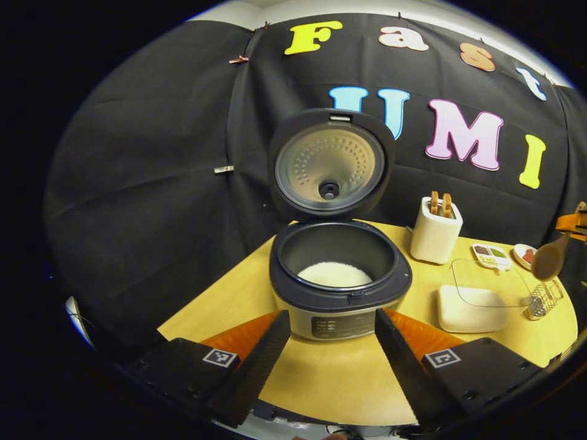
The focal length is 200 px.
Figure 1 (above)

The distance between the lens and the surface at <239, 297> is 40.8 centimetres.
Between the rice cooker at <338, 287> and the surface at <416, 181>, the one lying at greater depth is the surface at <416, 181>.
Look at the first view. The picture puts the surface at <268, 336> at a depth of 10.1 centimetres.
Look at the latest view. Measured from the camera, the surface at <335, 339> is 27.2 centimetres away.
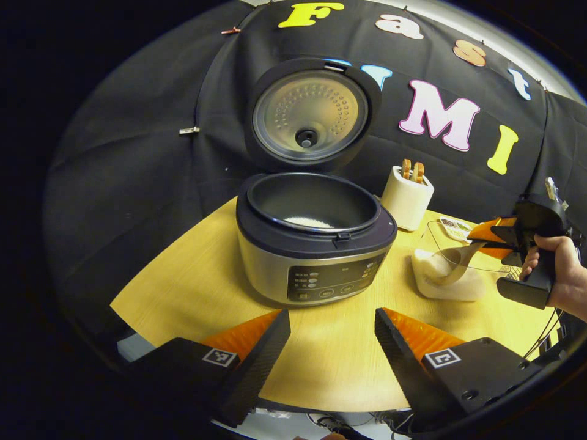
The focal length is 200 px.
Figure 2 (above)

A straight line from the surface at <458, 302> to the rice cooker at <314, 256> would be 35.3 centimetres long.
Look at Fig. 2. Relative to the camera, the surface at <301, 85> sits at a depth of 24.2 centimetres.
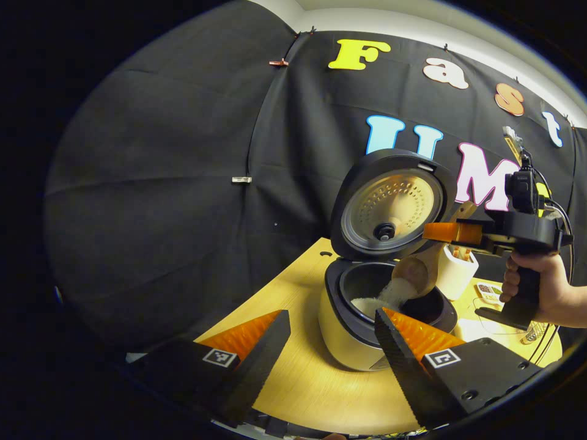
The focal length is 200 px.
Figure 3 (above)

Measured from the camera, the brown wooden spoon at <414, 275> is 28.5 centimetres away.
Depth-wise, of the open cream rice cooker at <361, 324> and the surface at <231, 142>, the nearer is the open cream rice cooker at <361, 324>.
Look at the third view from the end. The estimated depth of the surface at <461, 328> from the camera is 21.4 centimetres.
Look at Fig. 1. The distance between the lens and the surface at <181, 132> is 64.2 centimetres.
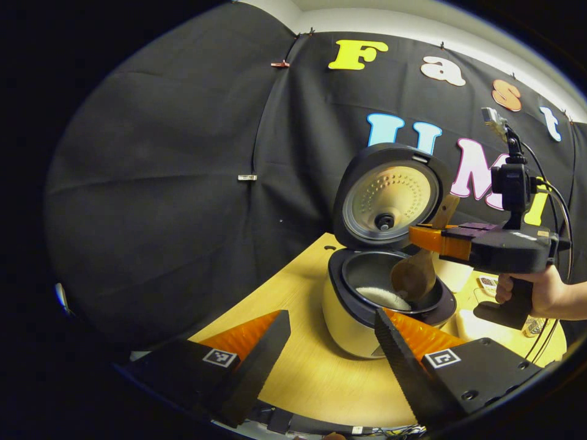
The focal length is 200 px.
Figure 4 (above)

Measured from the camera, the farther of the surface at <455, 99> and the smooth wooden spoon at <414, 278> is the surface at <455, 99>.
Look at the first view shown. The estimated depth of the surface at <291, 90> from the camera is 70.8 centimetres.
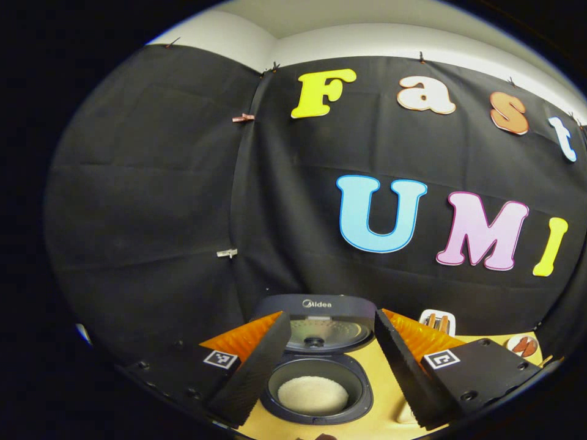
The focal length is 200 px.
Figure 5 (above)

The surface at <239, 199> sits 89.1 centimetres from the camera.
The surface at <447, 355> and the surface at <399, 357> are 2.8 centimetres apart.
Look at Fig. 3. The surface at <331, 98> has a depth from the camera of 71.4 centimetres.
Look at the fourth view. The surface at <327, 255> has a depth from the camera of 66.4 centimetres.
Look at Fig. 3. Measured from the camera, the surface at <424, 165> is 24.4 centimetres away.
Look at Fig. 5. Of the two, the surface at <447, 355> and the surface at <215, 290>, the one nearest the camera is the surface at <447, 355>.
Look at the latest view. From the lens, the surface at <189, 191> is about 72.3 centimetres away.
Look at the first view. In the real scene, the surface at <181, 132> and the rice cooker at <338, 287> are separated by 84.5 centimetres, point to point.
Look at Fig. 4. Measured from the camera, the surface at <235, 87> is 61.9 centimetres away.
